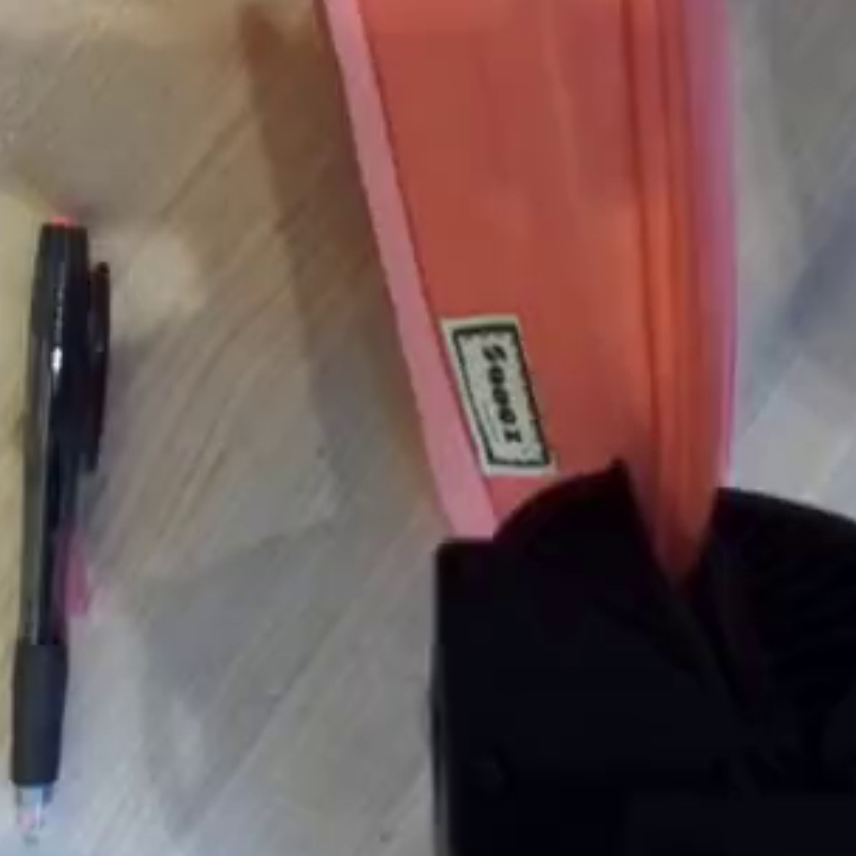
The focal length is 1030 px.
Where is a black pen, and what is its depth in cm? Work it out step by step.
Pixel: (71, 285)
Endpoints: (44, 821), (74, 222)
Apparent size = √((74 − 44)² + (821 − 222)²) = 600 px
True size ≈ 14.0 cm
Depth = focal length × true size ÷ apparent size = 1030 × 14.0 ÷ 600 = 24.0 cm
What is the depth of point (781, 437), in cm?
29.3
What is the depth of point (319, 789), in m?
0.267
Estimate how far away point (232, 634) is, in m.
0.254
